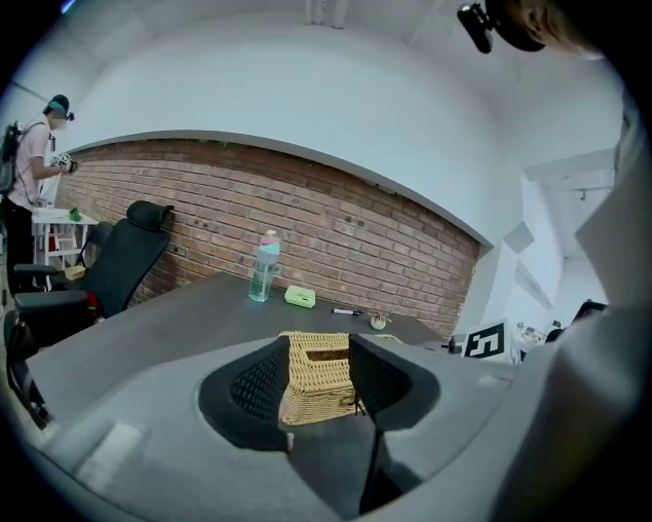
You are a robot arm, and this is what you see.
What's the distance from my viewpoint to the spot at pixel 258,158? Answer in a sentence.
From where the picture was taken, the spot at pixel 258,158 is about 69.5 centimeters away.
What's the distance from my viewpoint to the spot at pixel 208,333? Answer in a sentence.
From where the picture was taken, the spot at pixel 208,333 is about 30.0 centimeters away.
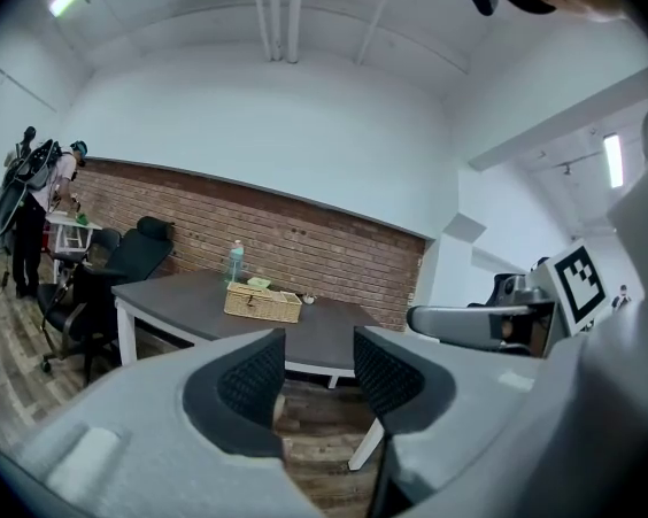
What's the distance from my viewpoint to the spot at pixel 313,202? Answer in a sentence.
From where the picture was taken, the spot at pixel 313,202 is about 121.5 centimeters away.
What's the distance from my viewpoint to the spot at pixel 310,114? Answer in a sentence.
From where the picture was taken, the spot at pixel 310,114 is about 112.3 centimeters away.
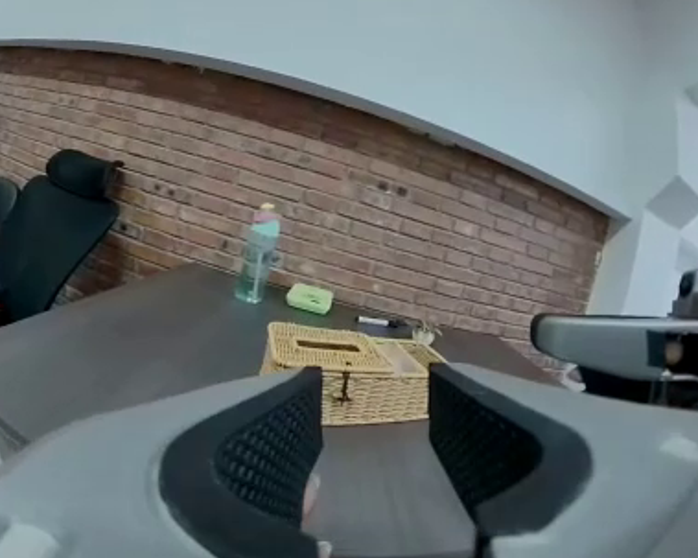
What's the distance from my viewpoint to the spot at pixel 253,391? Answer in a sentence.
From where the picture was taken, the spot at pixel 253,391 is about 10.3 centimeters away.
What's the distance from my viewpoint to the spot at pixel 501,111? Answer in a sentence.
From where the picture was taken, the spot at pixel 501,111 is about 76.9 centimeters away.
